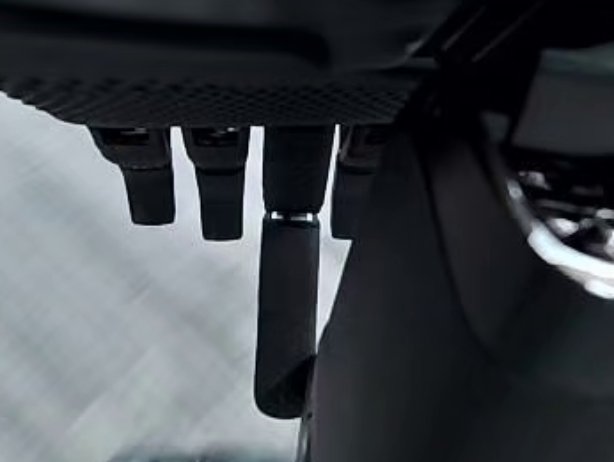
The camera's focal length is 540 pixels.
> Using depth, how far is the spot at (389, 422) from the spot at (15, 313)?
61.6 centimetres
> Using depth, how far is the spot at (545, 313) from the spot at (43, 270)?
64.1 centimetres
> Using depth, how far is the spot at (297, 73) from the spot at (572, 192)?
3.7 centimetres
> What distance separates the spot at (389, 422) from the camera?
8.3 centimetres
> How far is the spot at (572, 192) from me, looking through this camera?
6.7 centimetres
